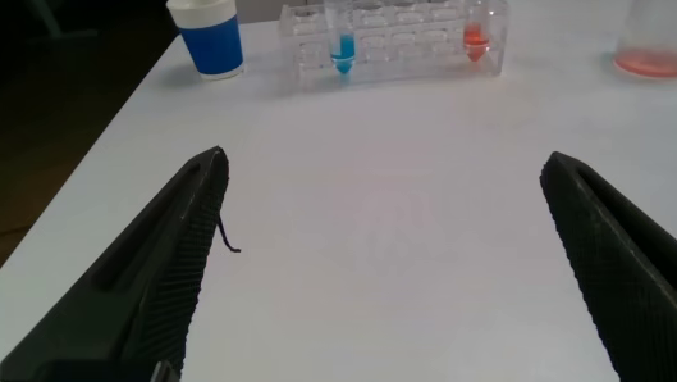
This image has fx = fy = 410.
**From where the camera stands, is the point at (307, 265) or the point at (439, 371) closer?**
point at (439, 371)

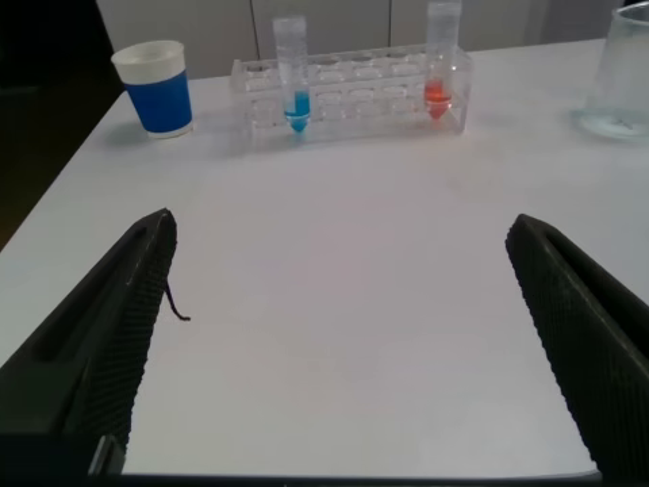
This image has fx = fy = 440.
**From where the camera stands, is the point at (52, 172) or the point at (381, 425) closer?**
point at (381, 425)

